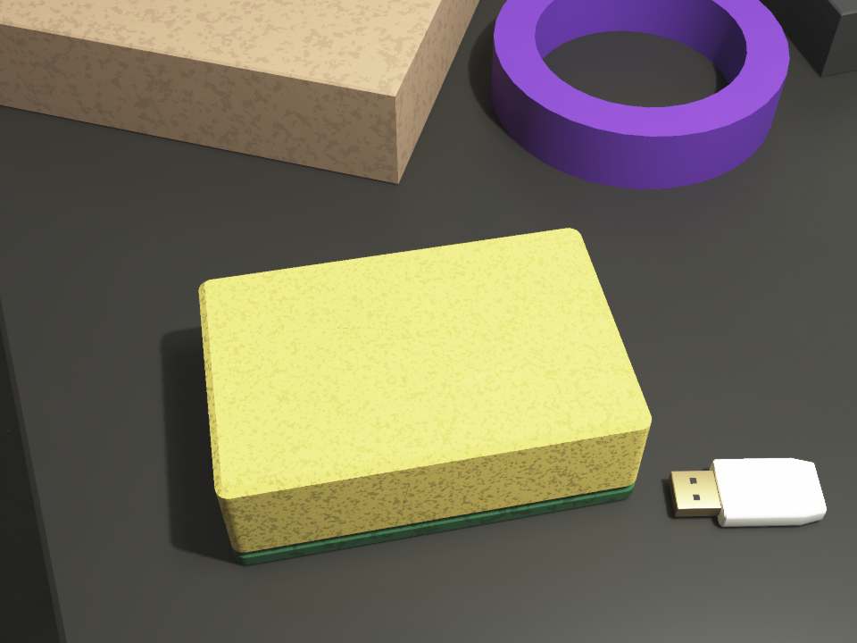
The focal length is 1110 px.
length the plug near (x=750, y=492) please
[m]

0.040

Let's figure out how wide the sponge near (x=416, y=394) is. [m]

0.109

how far between the plug near (x=750, y=492) and the sponge near (x=416, y=394)
[m]

0.095

What's the minimum gripper opening that fits around the plug near (x=750, y=492) in m?

0.019

